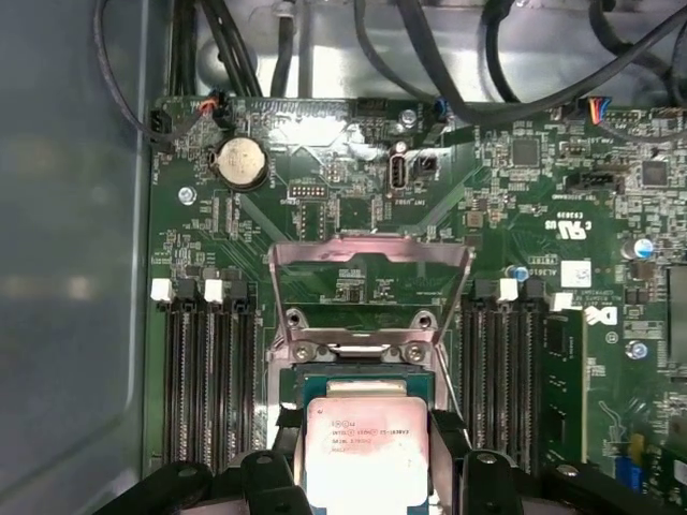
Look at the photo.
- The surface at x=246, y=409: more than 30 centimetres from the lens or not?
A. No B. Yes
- A. No
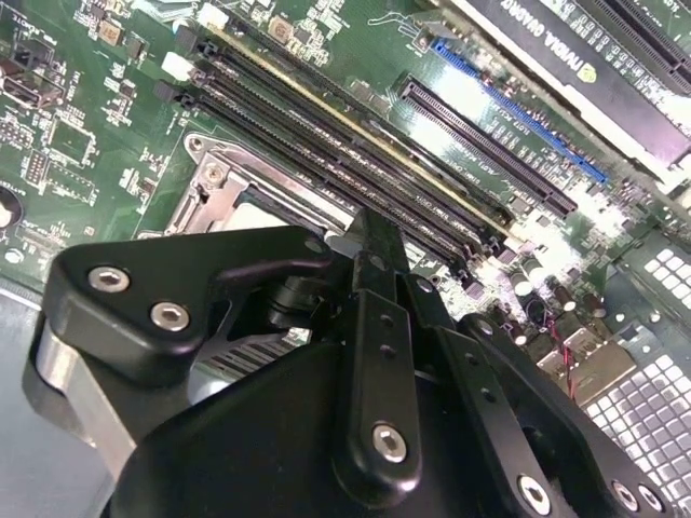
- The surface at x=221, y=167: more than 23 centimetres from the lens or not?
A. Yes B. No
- B. No
